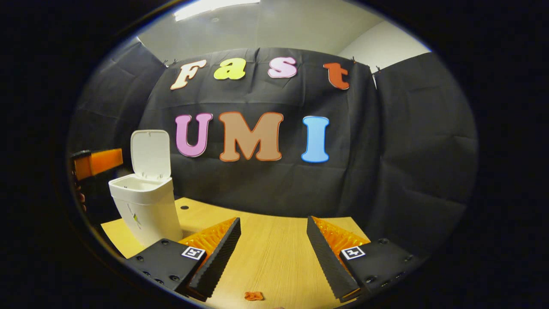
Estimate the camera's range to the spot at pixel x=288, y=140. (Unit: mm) 735 mm
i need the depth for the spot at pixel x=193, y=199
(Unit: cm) 84.4 cm
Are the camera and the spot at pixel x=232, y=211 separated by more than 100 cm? no
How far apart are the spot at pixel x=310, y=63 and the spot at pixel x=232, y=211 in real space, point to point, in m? 1.165 m
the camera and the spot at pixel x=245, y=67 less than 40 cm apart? no
